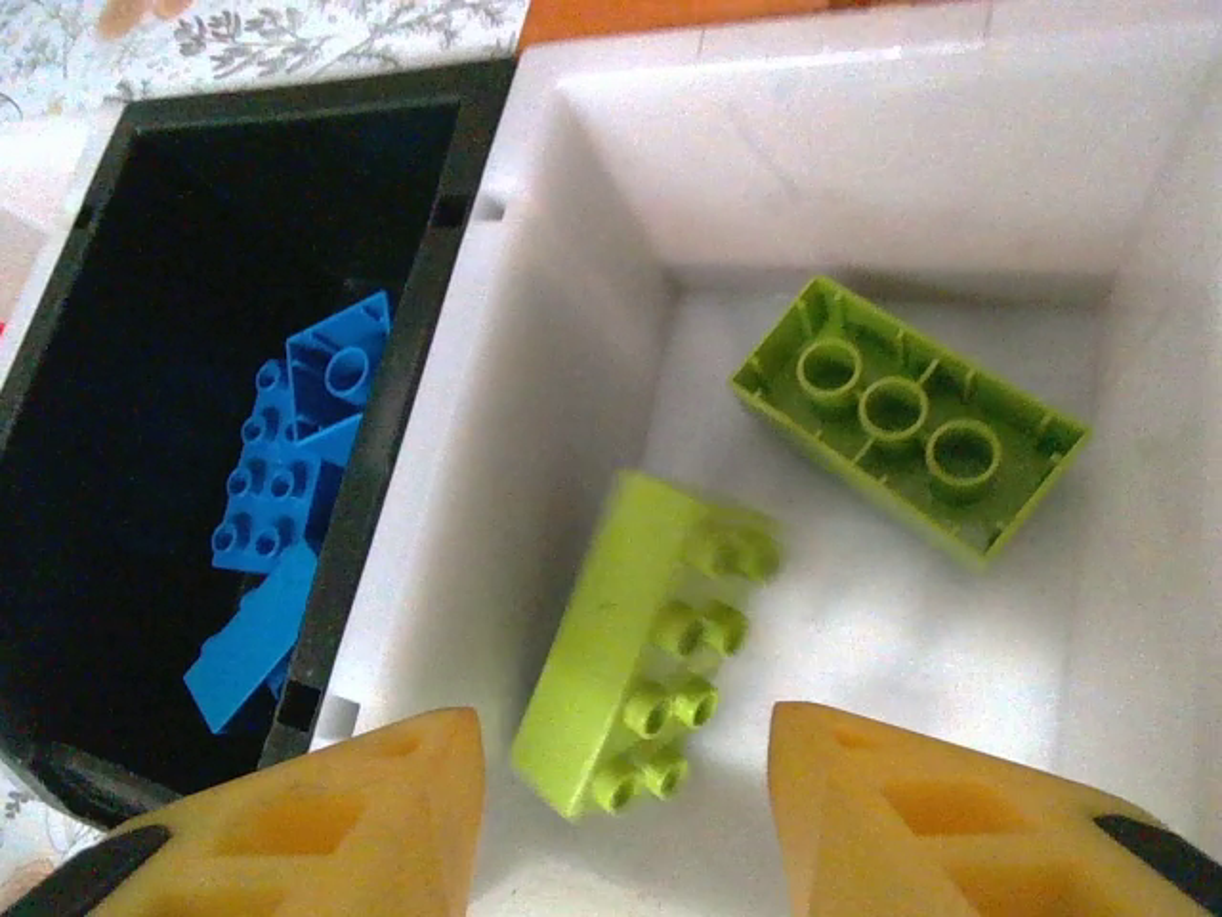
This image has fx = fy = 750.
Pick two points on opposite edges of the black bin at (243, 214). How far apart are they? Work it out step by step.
Actual size ≈ 17.8 cm
Edges: (80, 814), (300, 88)
Apparent size = sqrt((300 - 80)^2 + (814 - 88)^2) = 759 px
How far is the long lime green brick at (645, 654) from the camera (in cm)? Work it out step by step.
Actual size ≈ 5.6 cm
Edges: (584, 812), (704, 503)
Apparent size = sqrt((704 - 584)^2 + (812 - 503)^2) = 331 px
Distance = focal length * actual size / apparent size = 750 * 5.6 / 331 = 12.7 cm
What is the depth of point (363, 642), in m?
0.115
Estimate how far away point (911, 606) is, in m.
0.158
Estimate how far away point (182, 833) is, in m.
0.063
